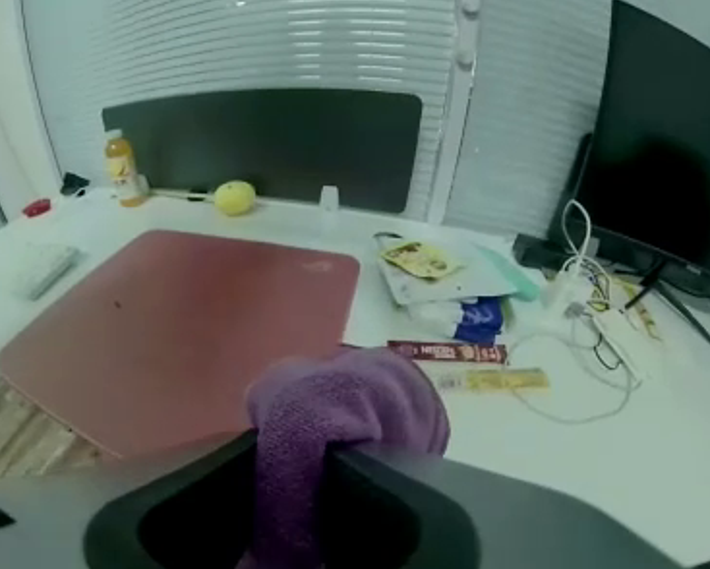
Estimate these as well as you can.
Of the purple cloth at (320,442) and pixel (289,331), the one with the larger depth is pixel (289,331).
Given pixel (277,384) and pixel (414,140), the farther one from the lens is pixel (414,140).
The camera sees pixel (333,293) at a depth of 40.7 centimetres.
